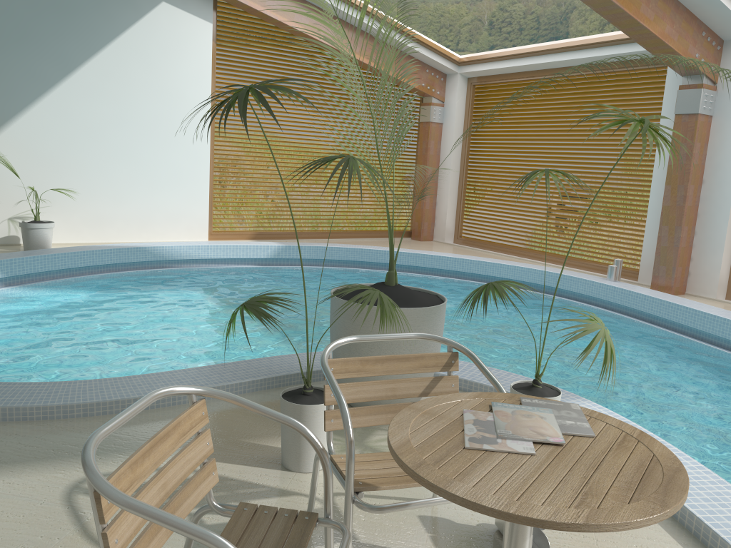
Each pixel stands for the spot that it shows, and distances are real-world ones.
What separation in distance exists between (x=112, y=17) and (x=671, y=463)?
360 inches

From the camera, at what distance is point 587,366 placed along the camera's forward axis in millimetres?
5552

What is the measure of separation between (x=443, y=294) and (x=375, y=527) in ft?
19.8

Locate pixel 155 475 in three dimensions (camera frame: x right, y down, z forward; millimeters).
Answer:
(-515, 496, 1556)

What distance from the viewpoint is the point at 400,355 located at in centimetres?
237

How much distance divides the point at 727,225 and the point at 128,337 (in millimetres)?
6774

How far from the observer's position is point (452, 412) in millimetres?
1722

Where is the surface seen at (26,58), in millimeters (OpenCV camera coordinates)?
(-4370, -2780, 8150)

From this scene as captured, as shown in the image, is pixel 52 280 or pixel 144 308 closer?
pixel 144 308

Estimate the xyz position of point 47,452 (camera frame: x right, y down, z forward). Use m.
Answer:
(-1.43, 0.80, 2.85)

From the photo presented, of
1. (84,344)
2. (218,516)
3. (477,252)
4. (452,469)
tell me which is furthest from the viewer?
(477,252)

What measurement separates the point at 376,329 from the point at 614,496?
80.3 inches

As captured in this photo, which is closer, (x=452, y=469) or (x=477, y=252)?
(x=452, y=469)

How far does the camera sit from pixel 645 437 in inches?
64.3

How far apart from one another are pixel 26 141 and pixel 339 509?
772 centimetres

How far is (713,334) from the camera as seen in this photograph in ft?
21.2

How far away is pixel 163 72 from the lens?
29.9 ft

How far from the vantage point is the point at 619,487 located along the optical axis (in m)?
1.36

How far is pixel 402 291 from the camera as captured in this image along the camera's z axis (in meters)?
3.47

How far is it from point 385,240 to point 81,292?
229 inches

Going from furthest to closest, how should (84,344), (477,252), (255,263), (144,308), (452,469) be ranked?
1. (477,252)
2. (255,263)
3. (144,308)
4. (84,344)
5. (452,469)

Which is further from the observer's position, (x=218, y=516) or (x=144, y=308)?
(x=144, y=308)

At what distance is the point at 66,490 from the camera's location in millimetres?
2546
